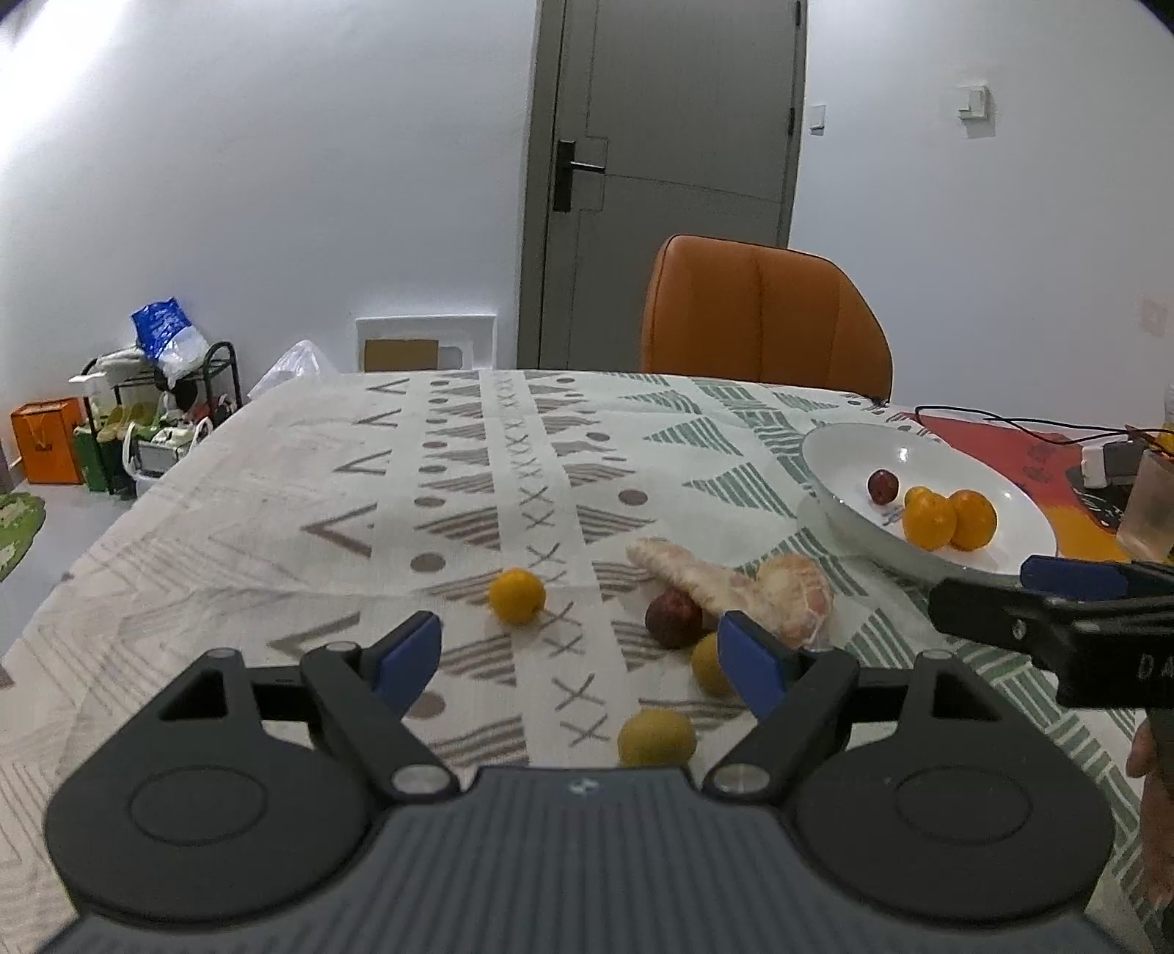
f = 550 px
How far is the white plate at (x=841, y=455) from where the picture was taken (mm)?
384 mm
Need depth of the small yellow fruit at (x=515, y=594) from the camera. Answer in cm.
23.8 cm
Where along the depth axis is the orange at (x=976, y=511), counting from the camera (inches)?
11.7 in
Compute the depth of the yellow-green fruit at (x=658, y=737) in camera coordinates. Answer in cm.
16.9 cm
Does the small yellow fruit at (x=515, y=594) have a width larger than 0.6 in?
yep
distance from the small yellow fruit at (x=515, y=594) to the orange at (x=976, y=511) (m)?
0.302 m
